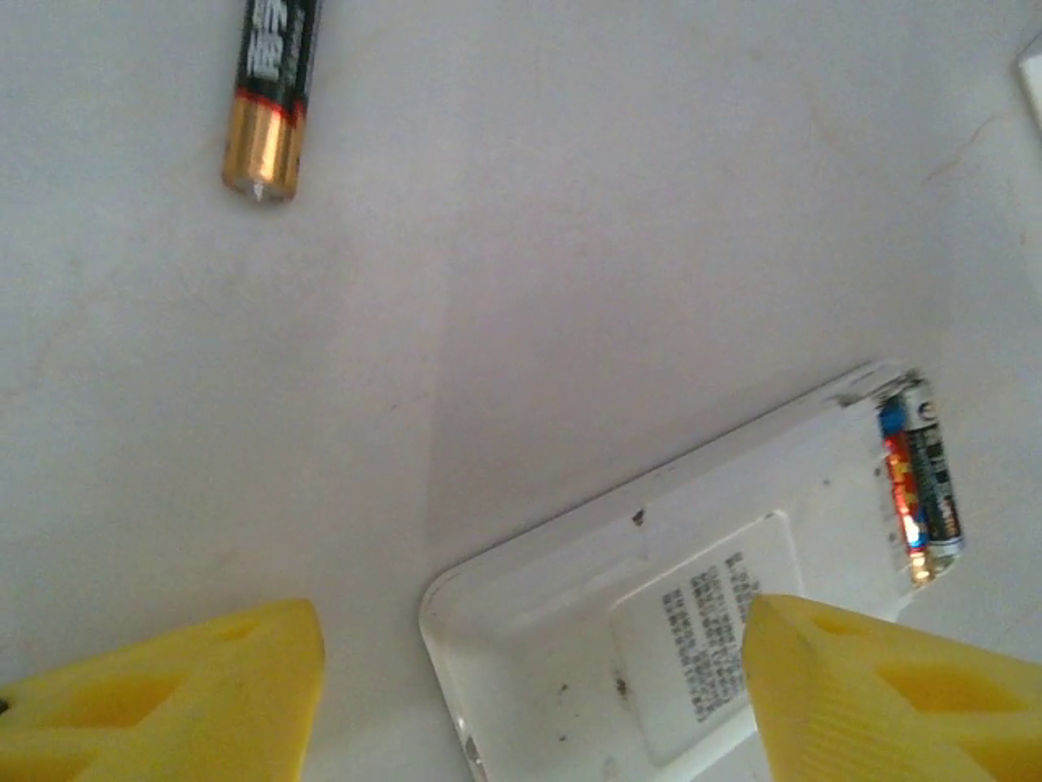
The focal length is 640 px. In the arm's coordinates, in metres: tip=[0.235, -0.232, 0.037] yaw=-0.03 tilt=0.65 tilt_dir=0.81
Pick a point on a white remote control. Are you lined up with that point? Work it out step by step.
White remote control: pixel (538, 652)
Spot straight below the gripper: (522, 621)
Offset right in the picture ~ 0.002 m
Offset up in the picture ~ -0.005 m
Picture right, in the arm's axes = (cos(yaw), sin(yaw)) = (cos(-0.03), sin(-0.03)) = (1.000, -0.030)
Picture up, in the arm's axes = (-sin(yaw), cos(yaw)) = (0.030, 1.000)
Move = offset right * picture right + offset up * picture up = 0.002 * (1.000, -0.030) + (-0.005) * (0.030, 1.000) = (0.002, -0.005) m
New position = tip + move = (0.235, -0.232) + (0.002, -0.005) = (0.237, -0.237) m
Length of the move = sqrt(0.002**2 + (-0.005)**2) = 0.005 m
Lined up (within 0.02 m)? 0.005 < 0.02, so yes
